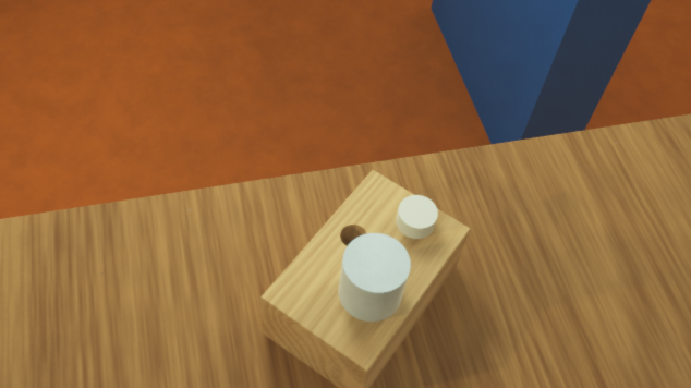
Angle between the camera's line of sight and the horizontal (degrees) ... 55
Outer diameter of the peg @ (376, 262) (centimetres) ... 4
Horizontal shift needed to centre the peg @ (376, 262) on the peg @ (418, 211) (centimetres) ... 6
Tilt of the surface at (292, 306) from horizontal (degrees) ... 0
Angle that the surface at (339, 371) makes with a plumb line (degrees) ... 0
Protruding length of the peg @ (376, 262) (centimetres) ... 4
